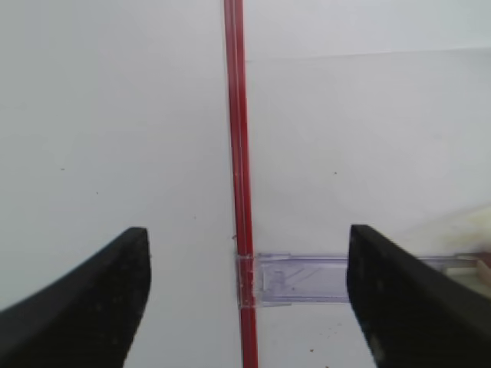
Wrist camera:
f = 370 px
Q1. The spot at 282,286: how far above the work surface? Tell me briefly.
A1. The spot at 282,286 is 0.0 inches above the work surface.

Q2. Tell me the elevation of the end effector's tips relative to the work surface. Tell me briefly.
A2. The fingertips are 4.6 inches off the work surface.

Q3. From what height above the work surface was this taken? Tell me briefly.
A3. The camera is 8.9 inches above the work surface.

